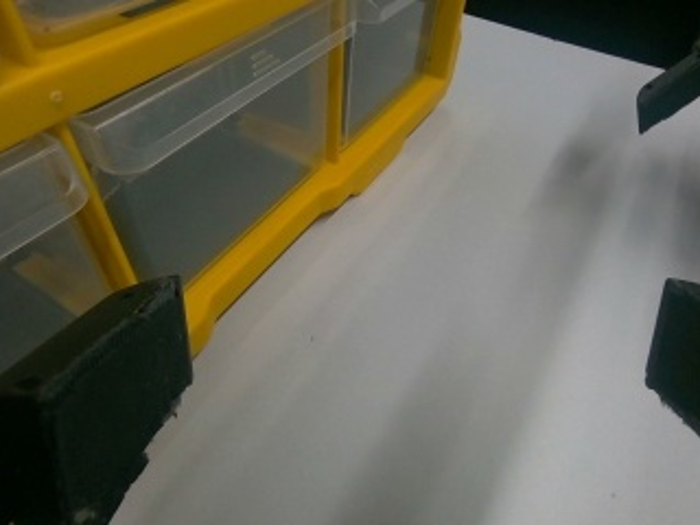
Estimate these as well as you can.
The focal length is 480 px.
- How far away does pixel <493, 300> sit from the point where this was shot? Roughly is fine. Spell it out.
- Twenty-two centimetres.
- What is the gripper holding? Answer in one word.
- Nothing
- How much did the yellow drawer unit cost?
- Can't tell from the photo
- How far away from the viewer does the box @ <241, 165> sit? Roughly is fine. Spell it out.
- Eighteen centimetres.
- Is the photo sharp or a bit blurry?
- A bit blurry
